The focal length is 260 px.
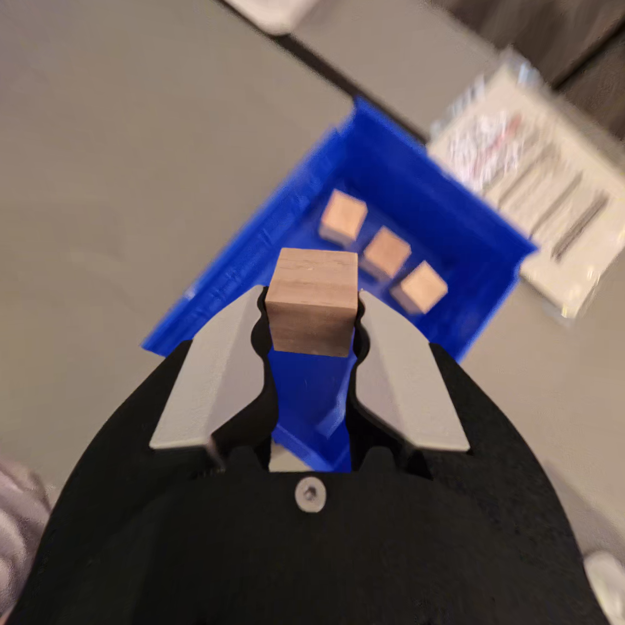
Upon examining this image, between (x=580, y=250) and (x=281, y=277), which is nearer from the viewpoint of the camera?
(x=281, y=277)

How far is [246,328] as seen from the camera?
0.315 ft

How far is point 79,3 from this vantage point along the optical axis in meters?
0.321

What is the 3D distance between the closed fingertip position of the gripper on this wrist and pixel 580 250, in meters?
0.413

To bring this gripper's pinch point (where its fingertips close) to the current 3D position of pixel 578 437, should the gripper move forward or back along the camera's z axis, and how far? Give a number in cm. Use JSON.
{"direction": "forward", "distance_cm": 21.5}

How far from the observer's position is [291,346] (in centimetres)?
13.3

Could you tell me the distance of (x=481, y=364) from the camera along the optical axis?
33.0 centimetres

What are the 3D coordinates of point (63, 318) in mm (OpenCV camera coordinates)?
(-284, 7, 299)

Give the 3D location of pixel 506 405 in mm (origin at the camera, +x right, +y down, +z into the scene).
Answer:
(244, 117, 330)

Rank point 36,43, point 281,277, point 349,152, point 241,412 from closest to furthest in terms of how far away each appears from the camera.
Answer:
point 241,412, point 281,277, point 349,152, point 36,43

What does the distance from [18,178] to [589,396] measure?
77.1 centimetres

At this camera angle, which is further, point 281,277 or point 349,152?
point 349,152

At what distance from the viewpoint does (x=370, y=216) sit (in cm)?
32.7

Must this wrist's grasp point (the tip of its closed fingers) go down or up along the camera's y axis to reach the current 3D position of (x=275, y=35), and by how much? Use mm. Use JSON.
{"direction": "up", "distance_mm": 346}

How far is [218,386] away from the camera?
0.074m

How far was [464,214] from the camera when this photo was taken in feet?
0.826

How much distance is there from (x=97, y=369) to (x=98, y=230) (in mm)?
160

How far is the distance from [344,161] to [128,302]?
294 mm

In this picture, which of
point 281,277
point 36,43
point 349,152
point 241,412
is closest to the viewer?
point 241,412

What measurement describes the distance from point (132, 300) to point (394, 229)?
1.069ft

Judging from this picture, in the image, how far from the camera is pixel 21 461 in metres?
0.288

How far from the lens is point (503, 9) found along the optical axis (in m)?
1.169

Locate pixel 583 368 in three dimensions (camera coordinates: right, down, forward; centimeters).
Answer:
(36.6, 7.5, 35.4)

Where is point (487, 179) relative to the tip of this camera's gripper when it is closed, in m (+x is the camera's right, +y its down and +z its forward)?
(0.229, -0.164, 0.200)

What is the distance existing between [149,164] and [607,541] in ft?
2.544

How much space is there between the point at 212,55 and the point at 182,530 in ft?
1.542
